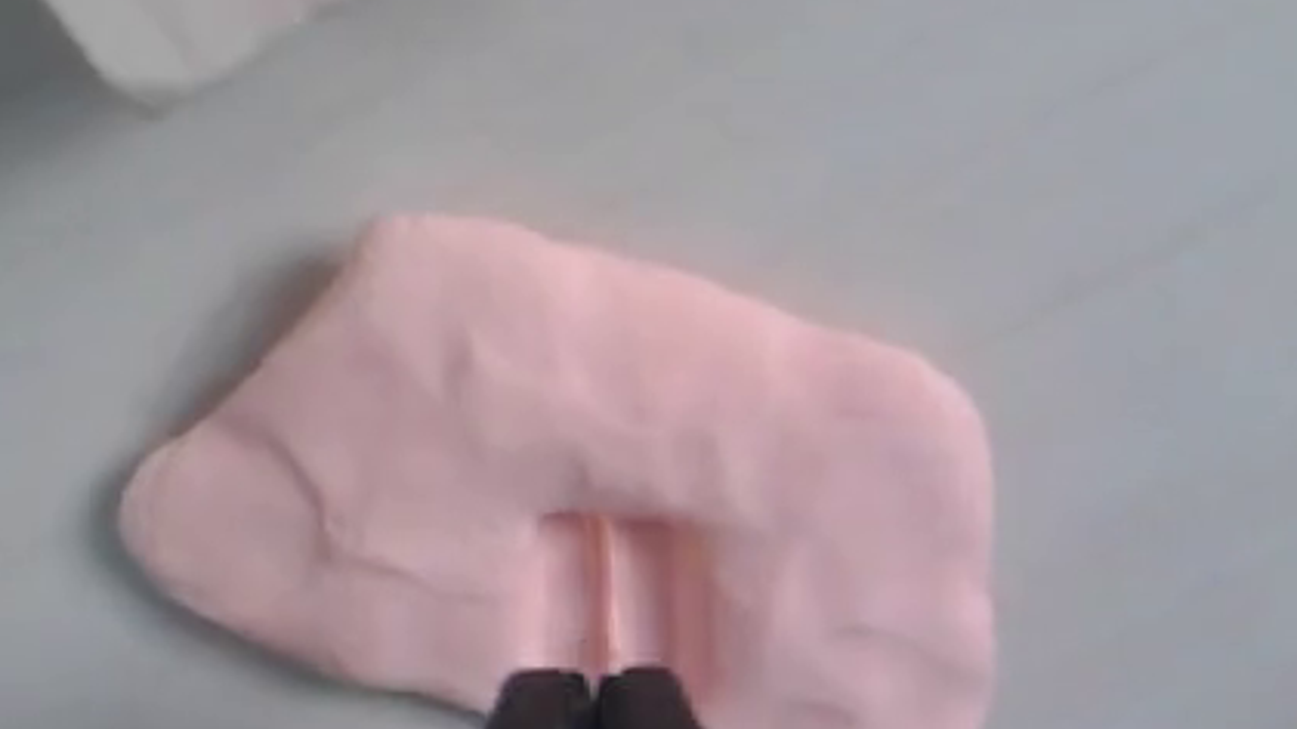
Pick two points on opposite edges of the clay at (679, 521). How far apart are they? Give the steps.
Physical size ~ 7.9 cm
Edges: (228, 398), (988, 606)
Size in pixels = sqrt((988 - 228)**2 + (606 - 398)**2) = 788 px
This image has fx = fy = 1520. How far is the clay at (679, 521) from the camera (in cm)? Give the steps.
Depth = focal length * physical size / size in pixels = 1520 * 7.9 / 788 = 15.2 cm
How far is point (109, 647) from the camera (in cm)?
16.0
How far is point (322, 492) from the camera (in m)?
0.147
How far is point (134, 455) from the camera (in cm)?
15.3
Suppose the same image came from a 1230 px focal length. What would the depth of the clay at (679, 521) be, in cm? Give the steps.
Depth = focal length * physical size / size in pixels = 1230 * 7.9 / 788 = 12.3 cm
